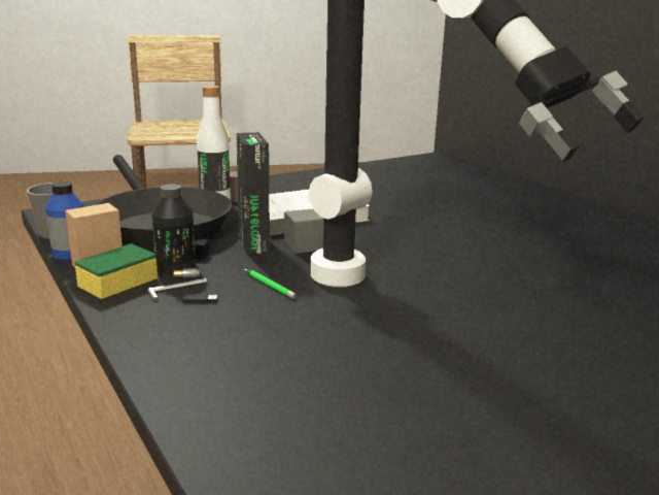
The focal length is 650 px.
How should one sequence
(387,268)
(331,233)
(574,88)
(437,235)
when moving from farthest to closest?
1. (437,235)
2. (387,268)
3. (331,233)
4. (574,88)

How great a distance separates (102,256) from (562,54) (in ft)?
2.14

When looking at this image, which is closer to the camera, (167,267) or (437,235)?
(167,267)

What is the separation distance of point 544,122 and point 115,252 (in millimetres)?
610

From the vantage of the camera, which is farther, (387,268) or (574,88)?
(387,268)

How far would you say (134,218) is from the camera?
3.883ft

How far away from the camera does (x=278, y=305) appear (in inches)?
34.58

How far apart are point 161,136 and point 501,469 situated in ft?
7.98

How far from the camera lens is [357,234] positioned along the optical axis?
1.14 meters

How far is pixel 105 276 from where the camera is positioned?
2.866 feet

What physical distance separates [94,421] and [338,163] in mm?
1153

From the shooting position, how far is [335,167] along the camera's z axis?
887 millimetres

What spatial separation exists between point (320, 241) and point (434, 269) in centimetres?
18.8

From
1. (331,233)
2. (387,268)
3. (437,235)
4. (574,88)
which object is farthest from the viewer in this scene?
(437,235)

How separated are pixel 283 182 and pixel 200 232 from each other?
1.369ft

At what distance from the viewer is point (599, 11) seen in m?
1.29

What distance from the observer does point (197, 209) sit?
1218mm

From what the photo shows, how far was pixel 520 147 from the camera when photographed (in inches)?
59.49

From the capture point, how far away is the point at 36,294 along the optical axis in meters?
2.35

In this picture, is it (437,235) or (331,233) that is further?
(437,235)

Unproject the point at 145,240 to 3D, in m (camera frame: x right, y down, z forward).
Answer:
(-0.296, -0.011, 1.034)

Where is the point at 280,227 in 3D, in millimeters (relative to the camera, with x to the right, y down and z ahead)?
(-86, -35, 1134)

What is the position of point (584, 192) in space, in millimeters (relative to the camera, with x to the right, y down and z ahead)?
(537, -116, 1389)
